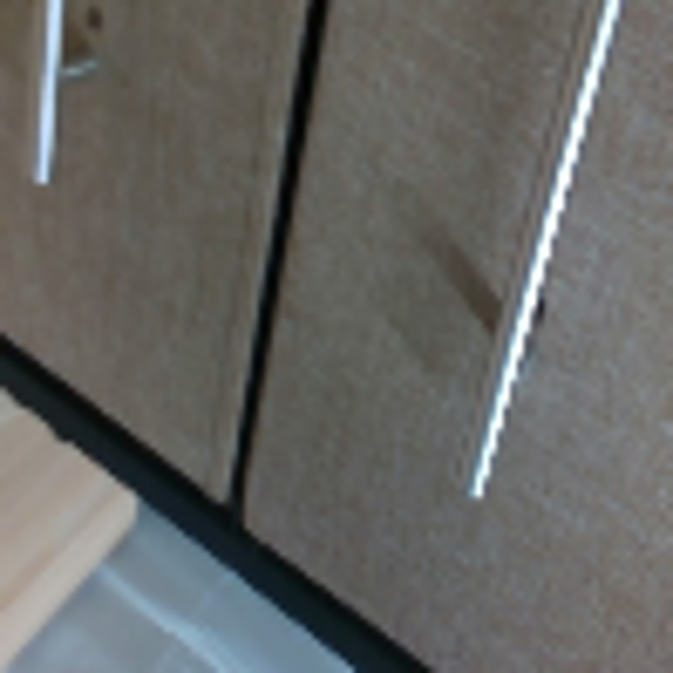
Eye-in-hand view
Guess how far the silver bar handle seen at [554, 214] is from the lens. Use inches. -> 11.4 inches.
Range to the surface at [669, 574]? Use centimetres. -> 31.3 centimetres.
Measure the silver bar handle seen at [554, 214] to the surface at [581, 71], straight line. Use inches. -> 1.4 inches.
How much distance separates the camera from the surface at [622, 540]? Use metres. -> 0.319 metres.
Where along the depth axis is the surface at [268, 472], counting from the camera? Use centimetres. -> 38.6 centimetres.
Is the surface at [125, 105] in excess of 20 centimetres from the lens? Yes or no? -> Yes.
